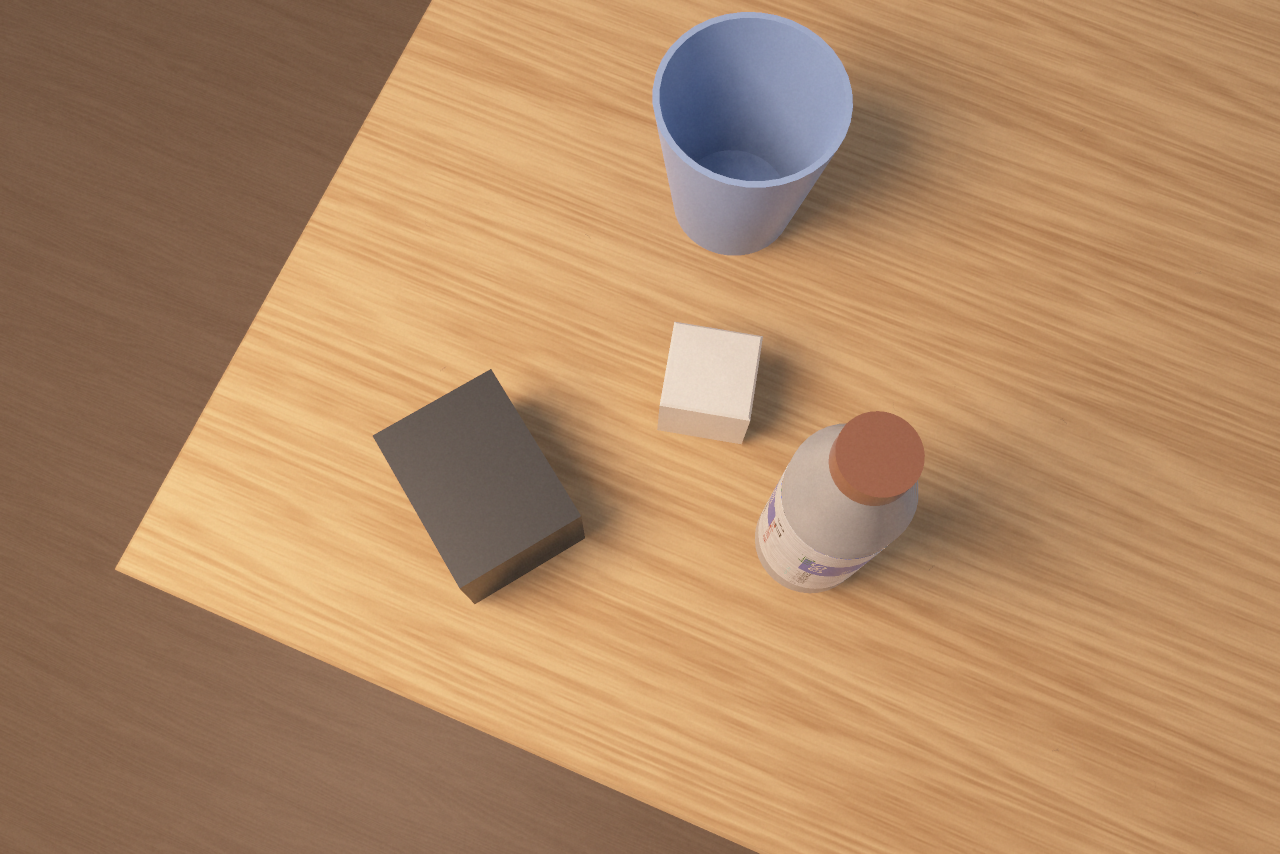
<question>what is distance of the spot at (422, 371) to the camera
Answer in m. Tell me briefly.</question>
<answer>Roughly 0.544 meters from the viewpoint.</answer>
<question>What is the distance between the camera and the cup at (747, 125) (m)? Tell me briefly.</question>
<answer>About 0.558 meters from the camera.</answer>
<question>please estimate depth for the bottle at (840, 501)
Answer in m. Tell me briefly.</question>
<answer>Roughly 0.393 meters.</answer>
